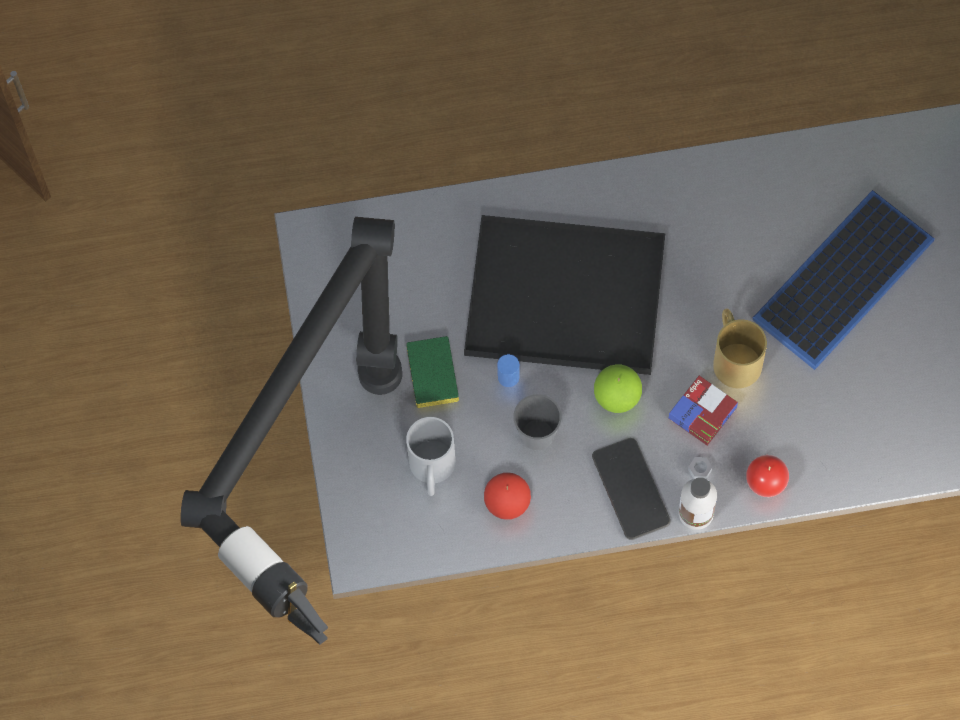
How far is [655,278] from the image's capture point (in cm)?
449.2

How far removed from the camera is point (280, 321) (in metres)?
5.174

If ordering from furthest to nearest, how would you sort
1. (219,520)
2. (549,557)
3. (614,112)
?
(614,112), (549,557), (219,520)

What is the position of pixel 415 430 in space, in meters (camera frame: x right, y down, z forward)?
(-0.100, 0.109, 4.324)

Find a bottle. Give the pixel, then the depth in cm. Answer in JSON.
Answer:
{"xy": [697, 503], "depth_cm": 424.6}

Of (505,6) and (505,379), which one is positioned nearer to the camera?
(505,379)

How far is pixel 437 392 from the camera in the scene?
4.404 meters

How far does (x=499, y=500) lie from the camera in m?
4.296

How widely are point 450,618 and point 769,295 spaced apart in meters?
0.904

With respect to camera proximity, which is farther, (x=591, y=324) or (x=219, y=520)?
(x=591, y=324)

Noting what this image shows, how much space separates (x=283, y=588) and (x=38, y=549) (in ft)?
3.915

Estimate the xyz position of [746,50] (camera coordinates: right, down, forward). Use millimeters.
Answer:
(513, -596, 5362)

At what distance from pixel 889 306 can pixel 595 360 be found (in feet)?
1.580

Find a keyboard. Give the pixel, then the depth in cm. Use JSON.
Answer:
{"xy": [843, 279], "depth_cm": 447.0}

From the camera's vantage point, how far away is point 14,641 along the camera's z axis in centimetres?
495.9

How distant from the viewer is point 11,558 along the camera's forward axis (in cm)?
501.6

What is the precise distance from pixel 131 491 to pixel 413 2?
1119mm

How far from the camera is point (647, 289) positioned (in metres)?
4.485

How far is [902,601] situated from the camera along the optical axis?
16.260ft
